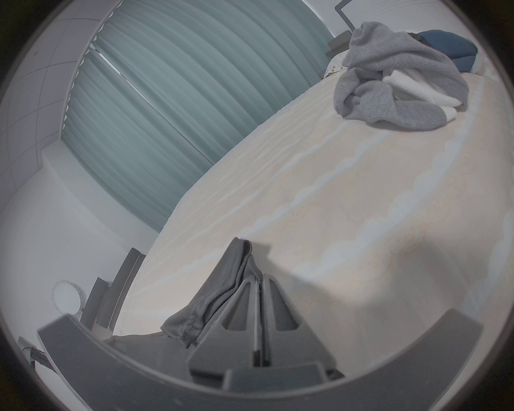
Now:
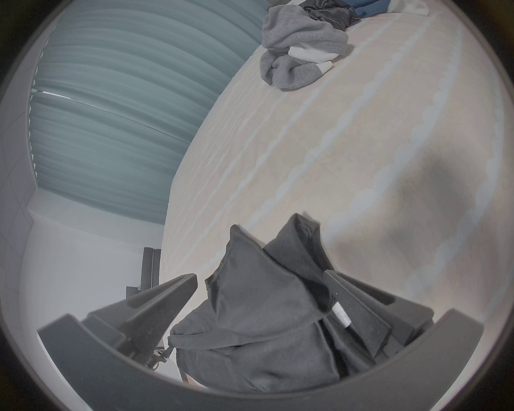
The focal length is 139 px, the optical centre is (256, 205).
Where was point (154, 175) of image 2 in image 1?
[169, 182]
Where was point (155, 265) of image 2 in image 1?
[134, 269]
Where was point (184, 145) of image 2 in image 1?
[207, 164]
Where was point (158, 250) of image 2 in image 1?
[143, 256]
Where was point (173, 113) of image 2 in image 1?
[208, 128]
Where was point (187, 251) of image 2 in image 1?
[154, 307]
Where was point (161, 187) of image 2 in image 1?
[170, 196]
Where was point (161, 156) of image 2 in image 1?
[181, 166]
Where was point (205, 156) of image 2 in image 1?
[222, 186]
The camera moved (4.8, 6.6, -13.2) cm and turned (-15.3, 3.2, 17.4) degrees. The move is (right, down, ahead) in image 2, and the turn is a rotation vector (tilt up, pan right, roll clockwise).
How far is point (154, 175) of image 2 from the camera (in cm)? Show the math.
Match in image 1: (169, 182)
Lens distortion: too large to triangulate
Estimated depth ~ 151.1 cm
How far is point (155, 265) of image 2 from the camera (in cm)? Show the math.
Match in image 1: (134, 269)
Lens distortion: too large to triangulate
Estimated depth ~ 176.7 cm
